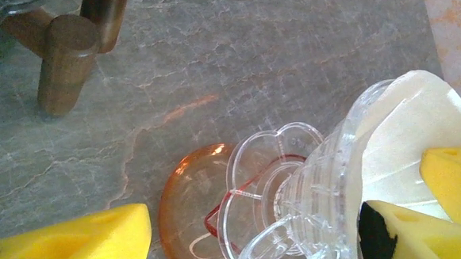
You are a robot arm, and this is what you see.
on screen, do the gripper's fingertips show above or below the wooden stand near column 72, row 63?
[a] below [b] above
a
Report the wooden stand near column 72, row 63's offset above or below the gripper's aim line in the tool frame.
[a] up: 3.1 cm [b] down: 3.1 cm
a
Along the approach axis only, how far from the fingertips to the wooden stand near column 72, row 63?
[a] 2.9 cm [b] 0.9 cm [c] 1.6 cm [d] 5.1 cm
d
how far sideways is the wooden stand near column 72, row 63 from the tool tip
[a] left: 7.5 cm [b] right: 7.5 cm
a
